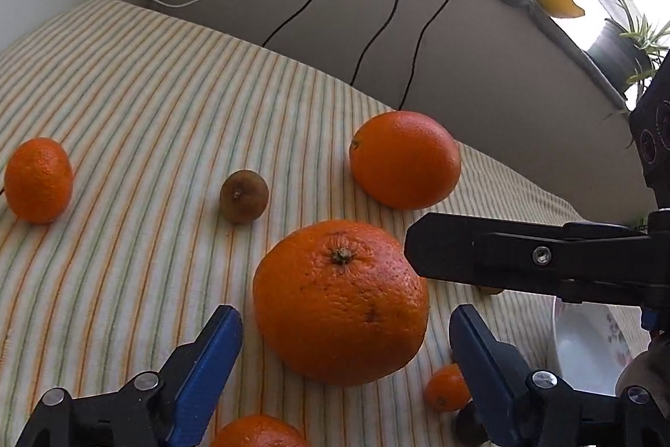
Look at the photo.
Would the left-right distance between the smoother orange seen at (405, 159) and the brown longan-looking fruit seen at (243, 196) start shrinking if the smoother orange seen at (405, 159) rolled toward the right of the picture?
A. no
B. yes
A.
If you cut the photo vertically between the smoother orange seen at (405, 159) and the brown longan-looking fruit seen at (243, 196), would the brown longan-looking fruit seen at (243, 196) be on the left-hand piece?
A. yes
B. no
A.
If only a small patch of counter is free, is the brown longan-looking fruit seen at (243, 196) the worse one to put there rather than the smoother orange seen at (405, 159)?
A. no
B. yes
A.
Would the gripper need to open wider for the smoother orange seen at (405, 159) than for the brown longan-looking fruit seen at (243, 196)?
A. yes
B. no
A.
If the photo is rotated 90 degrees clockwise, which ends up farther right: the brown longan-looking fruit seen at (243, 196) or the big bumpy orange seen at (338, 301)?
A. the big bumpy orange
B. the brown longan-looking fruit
B.
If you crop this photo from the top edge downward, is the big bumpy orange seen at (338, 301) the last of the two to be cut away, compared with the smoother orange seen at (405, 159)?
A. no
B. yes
B.
